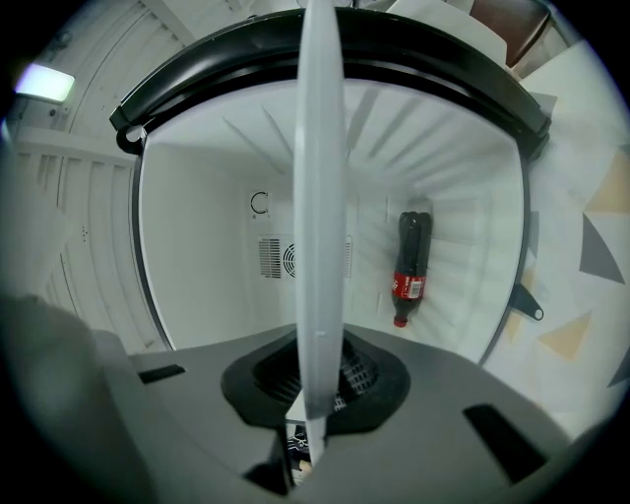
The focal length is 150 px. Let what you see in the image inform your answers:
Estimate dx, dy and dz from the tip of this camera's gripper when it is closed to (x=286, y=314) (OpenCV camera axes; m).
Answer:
(-0.065, 0.097, 0.232)

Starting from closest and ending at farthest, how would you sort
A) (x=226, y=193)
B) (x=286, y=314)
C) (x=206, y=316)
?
(x=206, y=316), (x=226, y=193), (x=286, y=314)

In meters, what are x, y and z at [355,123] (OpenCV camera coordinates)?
(0.036, -0.119, 0.110)

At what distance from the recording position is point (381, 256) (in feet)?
0.986

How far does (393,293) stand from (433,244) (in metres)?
0.125

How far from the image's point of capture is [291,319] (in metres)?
0.339

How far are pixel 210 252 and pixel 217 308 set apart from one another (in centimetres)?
9.7

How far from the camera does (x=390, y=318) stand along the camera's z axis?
32.0 cm

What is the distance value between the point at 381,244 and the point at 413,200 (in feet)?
0.373

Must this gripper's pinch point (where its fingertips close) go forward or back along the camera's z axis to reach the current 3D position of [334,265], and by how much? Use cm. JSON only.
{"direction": "back", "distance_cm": 5.0}

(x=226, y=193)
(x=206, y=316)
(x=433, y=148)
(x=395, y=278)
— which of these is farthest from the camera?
(x=395, y=278)

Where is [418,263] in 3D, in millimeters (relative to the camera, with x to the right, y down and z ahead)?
(186, 21, 241)

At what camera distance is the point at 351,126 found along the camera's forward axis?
0.114 metres

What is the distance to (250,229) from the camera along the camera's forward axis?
0.996ft

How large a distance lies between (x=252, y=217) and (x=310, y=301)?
29.0cm

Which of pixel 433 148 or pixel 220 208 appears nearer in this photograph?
pixel 433 148

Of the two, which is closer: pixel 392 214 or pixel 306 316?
pixel 306 316

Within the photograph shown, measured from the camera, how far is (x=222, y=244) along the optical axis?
23.6 cm

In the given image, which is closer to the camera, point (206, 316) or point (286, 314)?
point (206, 316)

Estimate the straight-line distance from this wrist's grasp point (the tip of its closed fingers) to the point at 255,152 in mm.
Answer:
204

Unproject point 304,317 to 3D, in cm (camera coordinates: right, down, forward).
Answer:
(-0.5, 2.9, 6.2)

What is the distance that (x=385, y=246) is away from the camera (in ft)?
0.969

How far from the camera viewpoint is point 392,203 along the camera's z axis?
0.277 metres

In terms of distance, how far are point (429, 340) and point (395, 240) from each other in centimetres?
20.8

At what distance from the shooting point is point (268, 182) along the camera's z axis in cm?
27.5

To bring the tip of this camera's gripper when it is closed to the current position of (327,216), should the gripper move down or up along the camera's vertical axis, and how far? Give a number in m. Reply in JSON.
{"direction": "up", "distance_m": 0.066}
